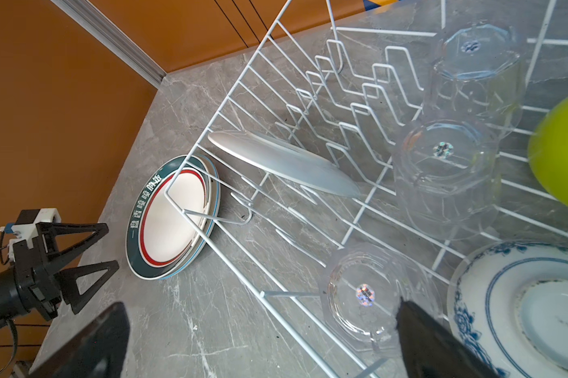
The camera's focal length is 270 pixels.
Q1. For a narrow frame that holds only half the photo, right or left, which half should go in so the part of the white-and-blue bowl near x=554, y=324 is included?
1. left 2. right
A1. 2

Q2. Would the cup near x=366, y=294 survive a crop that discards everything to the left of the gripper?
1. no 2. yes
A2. 2

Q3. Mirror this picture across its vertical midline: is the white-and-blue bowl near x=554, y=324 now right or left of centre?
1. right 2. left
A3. 2

